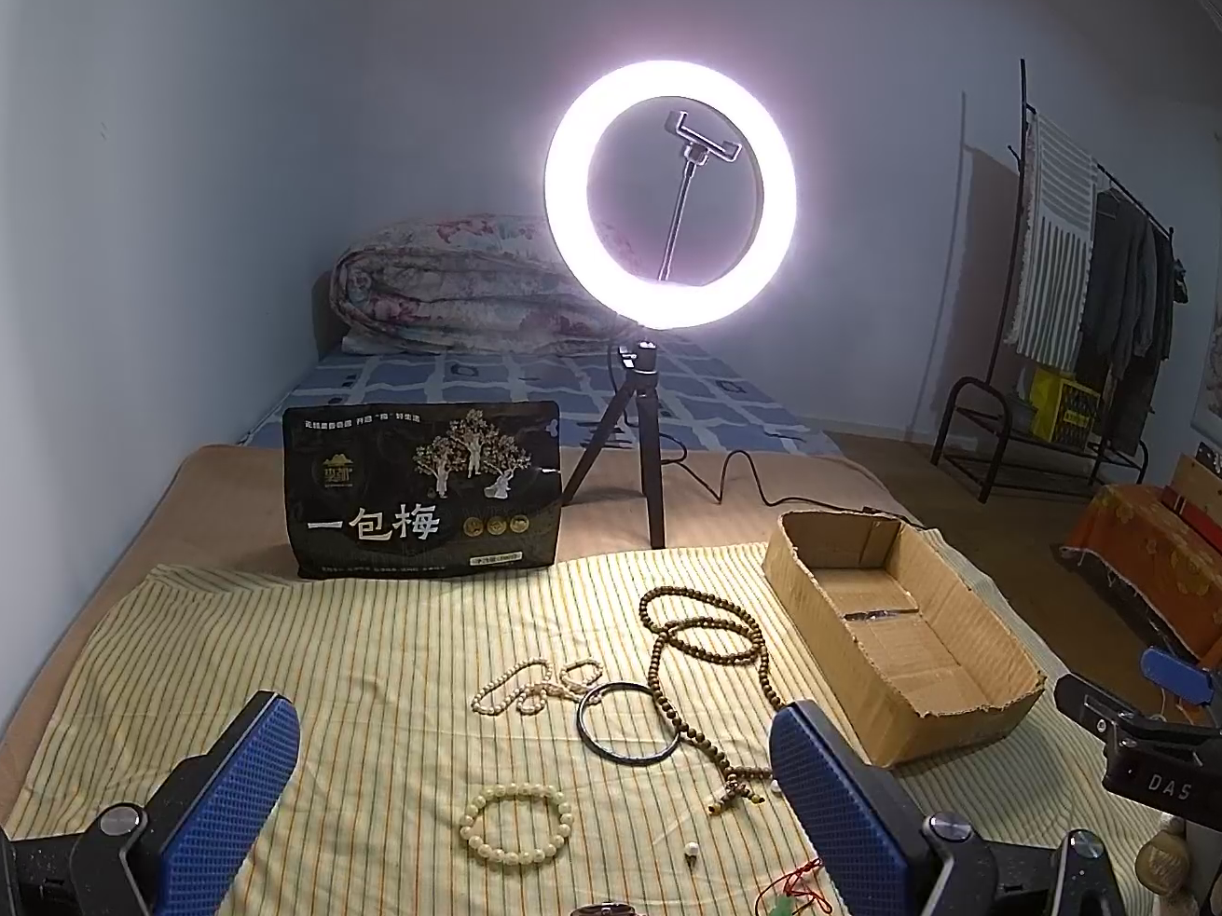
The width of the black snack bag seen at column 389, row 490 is 15 cm.
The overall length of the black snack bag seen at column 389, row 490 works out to 23 cm.
